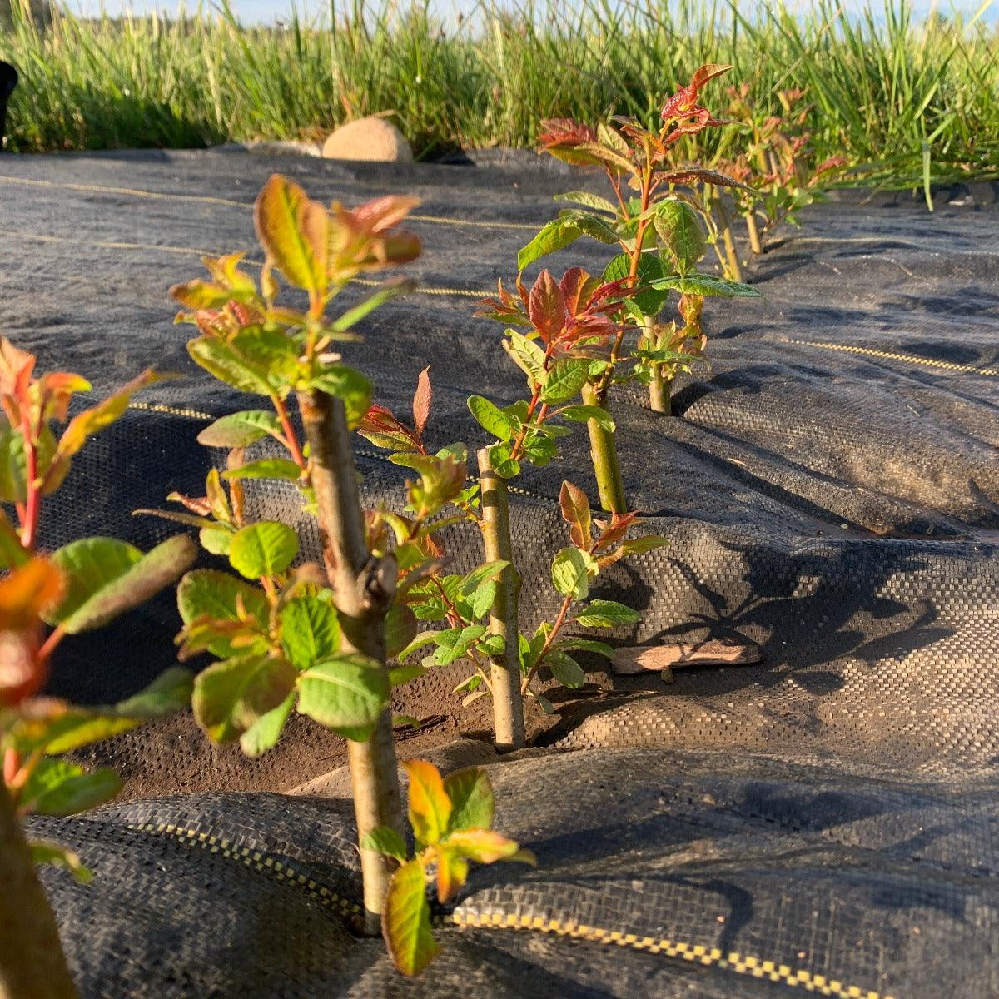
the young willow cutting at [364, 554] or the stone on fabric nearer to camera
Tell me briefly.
The closer one is the young willow cutting.
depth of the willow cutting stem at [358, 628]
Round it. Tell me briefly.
The camera is 0.40 metres from the willow cutting stem at [358, 628].
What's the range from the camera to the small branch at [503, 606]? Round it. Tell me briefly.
Close to 0.58 metres.
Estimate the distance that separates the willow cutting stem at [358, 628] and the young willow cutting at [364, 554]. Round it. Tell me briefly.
0.02 metres
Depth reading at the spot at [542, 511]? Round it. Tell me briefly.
Roughly 0.72 metres from the viewpoint.
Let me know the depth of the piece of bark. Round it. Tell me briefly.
Maybe 0.66 metres.
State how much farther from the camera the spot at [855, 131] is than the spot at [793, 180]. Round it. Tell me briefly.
The spot at [855, 131] is farther by 0.75 metres.
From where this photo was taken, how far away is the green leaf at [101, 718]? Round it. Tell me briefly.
Roughly 0.34 metres from the viewpoint.
